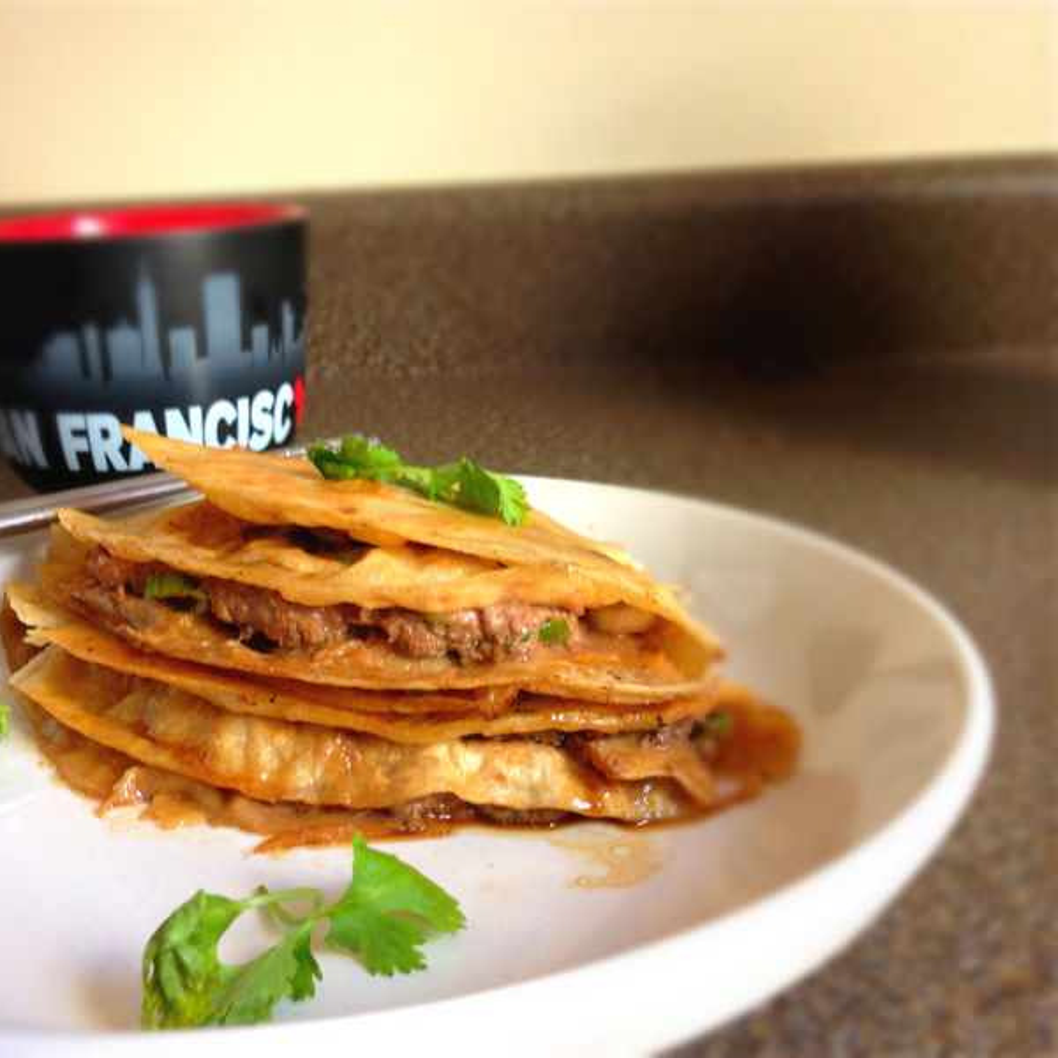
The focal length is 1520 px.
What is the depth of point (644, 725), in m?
0.291
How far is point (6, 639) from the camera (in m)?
0.250
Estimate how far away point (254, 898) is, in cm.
25.0
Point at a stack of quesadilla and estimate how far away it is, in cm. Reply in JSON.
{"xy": [369, 665], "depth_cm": 27.6}
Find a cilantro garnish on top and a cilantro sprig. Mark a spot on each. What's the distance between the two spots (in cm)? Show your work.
Cilantro garnish on top: pixel (425, 480), depth ~ 25.3 cm
Cilantro sprig: pixel (291, 961), depth ~ 24.3 cm
Offset in the image plane ~ 8.0 cm
Depth offset = 25.3 - 24.3 = 1.0 cm
Distance = sqrt(offset in the image plane**2 + depth offset**2) = sqrt(8.0**2 + 1.0**2) = 8.1 cm
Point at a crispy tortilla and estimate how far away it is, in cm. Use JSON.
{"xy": [387, 762], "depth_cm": 28.5}
